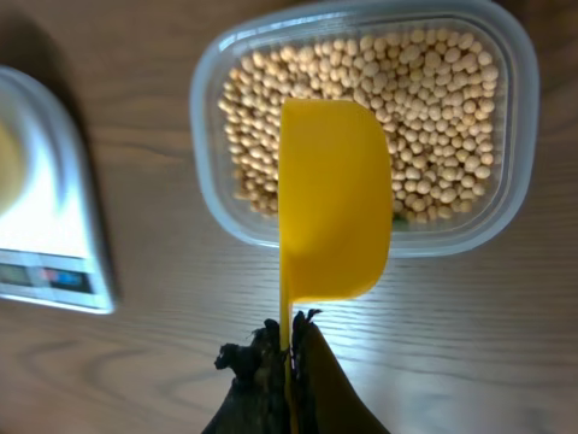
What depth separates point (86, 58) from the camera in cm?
30.1

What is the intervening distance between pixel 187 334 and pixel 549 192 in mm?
297

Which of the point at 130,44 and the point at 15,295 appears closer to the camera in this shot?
the point at 130,44

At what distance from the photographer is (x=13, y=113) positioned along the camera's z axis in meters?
0.288

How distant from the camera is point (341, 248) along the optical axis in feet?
0.331

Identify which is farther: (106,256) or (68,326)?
(68,326)

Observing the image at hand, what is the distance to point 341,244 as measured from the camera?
3.97 inches

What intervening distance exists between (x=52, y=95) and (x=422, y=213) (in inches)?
11.63

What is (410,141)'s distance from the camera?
205 mm

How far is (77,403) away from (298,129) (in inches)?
18.57

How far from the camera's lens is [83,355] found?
1.331ft

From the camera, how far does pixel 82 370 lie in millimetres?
414

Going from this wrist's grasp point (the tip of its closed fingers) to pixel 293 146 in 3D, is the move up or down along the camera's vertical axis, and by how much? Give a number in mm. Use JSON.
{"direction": "up", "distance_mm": 53}

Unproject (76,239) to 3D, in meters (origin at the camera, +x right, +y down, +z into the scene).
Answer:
(-0.183, 0.019, 0.328)

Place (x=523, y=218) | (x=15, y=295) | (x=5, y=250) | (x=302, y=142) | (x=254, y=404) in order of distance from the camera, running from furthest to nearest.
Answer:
(x=15, y=295)
(x=5, y=250)
(x=523, y=218)
(x=302, y=142)
(x=254, y=404)

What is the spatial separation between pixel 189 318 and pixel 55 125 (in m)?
0.193

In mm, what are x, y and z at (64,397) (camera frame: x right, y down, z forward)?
(-259, 208, 439)

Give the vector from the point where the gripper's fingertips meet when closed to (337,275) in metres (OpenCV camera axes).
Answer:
(0.016, -0.019, 0.006)

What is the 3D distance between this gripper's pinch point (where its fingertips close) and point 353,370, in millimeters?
235

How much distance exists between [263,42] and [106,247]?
248 millimetres

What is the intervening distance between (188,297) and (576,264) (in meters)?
0.281

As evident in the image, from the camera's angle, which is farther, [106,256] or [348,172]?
[106,256]

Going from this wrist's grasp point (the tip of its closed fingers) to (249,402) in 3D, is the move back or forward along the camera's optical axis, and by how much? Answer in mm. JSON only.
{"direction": "back", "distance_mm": 30}

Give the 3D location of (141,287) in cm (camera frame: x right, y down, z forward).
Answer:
(-13.4, 6.4, 35.1)

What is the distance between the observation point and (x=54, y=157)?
0.296 m

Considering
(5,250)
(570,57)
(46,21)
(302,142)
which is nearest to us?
(302,142)

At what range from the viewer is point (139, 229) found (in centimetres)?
33.3
